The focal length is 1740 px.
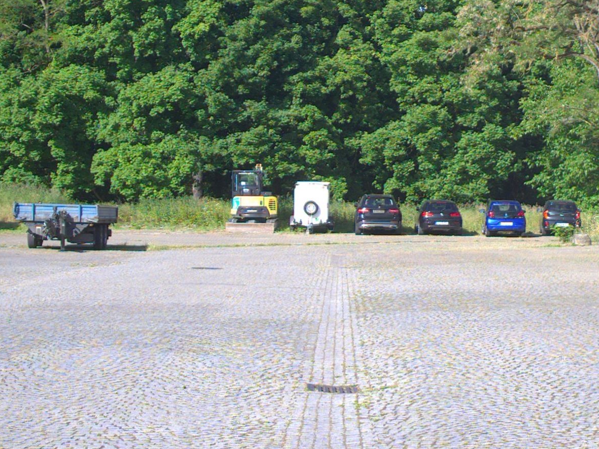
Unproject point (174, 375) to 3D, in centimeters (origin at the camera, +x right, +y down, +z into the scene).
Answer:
(-110, 132, 1539)

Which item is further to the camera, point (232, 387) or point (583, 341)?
point (583, 341)

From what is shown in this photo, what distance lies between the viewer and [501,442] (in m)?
11.1

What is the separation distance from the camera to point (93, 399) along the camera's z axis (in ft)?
44.5

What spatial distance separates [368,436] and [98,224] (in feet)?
134

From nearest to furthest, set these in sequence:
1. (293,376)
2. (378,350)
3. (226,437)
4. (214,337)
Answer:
(226,437), (293,376), (378,350), (214,337)

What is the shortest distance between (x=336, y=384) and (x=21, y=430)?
4.25m

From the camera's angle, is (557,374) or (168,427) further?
(557,374)

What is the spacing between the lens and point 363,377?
15913mm

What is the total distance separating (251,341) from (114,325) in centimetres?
266

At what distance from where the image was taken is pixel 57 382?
48.0 ft

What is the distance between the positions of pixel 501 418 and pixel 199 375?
3810mm

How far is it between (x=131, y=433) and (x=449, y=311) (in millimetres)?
12263

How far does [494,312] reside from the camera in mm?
23335

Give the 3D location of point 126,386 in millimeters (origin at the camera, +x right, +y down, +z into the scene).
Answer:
(-1436, 1338, 14495)

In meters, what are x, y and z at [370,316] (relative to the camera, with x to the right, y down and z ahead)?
(0.95, 1.23, 23.33)

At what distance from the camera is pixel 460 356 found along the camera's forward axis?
17.2 meters

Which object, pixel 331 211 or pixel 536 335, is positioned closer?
pixel 536 335

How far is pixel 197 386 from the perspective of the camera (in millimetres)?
14589

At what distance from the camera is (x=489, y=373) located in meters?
15.6

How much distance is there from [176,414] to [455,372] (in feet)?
12.7

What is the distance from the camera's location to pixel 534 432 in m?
11.6

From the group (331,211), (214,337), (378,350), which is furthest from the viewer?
(331,211)
